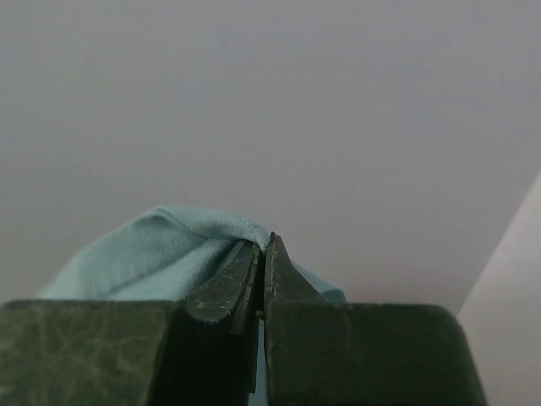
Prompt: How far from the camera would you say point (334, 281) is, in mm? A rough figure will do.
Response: About 535 millimeters.

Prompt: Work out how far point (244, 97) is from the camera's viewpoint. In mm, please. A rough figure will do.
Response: About 336 millimeters.

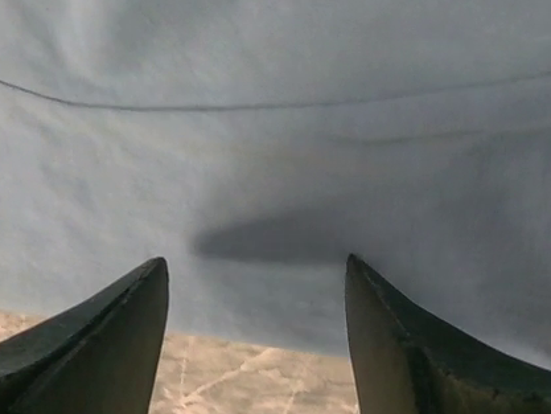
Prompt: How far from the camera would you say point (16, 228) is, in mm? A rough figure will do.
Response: About 190 millimeters.

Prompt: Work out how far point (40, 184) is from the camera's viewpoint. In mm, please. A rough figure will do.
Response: About 176 millimeters.

